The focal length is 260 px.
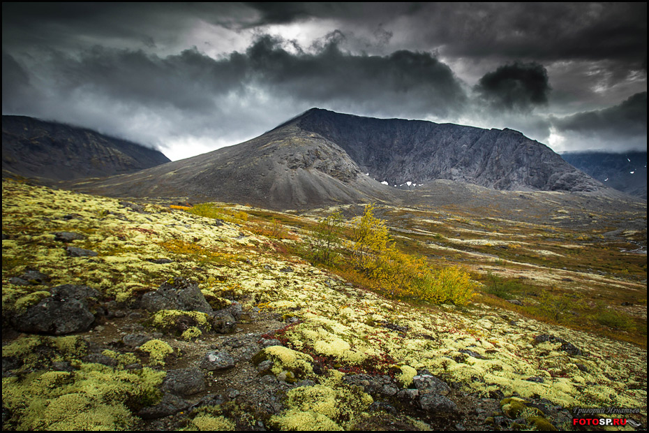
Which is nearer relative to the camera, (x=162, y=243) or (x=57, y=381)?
(x=57, y=381)

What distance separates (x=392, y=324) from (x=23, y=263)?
23105 mm

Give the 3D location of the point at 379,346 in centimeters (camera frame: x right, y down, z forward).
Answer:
(322, 751, 1487)

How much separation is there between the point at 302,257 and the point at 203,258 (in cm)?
1640

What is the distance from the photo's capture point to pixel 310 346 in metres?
13.5

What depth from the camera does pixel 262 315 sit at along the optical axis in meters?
17.0

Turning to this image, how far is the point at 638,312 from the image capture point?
44781 mm

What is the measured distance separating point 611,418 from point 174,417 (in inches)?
669

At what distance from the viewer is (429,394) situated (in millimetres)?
10711

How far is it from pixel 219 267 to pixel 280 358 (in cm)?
1407

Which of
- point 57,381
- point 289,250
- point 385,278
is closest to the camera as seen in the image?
point 57,381

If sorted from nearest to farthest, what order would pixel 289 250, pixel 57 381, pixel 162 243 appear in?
1. pixel 57 381
2. pixel 162 243
3. pixel 289 250

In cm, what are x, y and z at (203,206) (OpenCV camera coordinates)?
(-2663, -223, 5634)

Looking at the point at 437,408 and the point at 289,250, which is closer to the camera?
the point at 437,408

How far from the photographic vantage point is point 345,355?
1307 cm

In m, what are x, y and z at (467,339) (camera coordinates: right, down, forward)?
(10.48, 9.00, 18.72)

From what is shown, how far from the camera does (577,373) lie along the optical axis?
15945 millimetres

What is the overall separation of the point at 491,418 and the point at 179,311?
15.3 meters

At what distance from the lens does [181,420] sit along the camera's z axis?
789cm

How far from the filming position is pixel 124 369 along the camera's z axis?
9.44m

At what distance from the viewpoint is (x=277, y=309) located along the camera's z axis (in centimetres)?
1817

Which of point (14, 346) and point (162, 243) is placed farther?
point (162, 243)

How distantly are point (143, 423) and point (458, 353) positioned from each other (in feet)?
51.5
